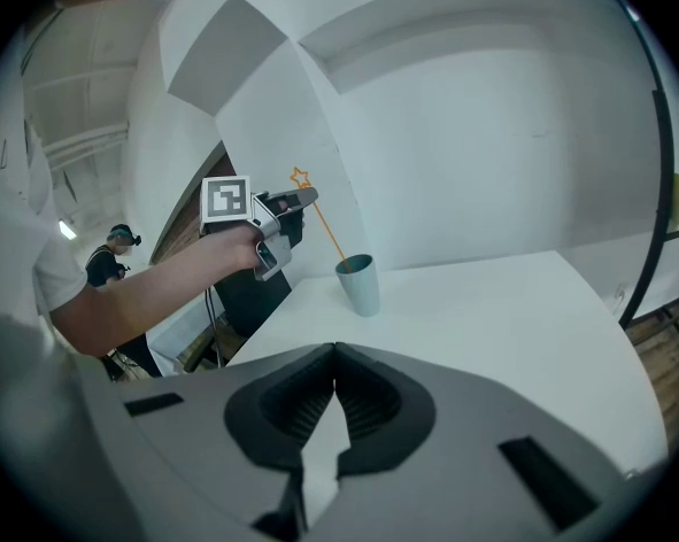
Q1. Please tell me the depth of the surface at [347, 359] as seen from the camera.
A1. 9.2 cm

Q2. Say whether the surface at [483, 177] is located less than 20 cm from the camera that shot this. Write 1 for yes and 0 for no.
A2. 0

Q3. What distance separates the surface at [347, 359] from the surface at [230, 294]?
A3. 93.0 cm

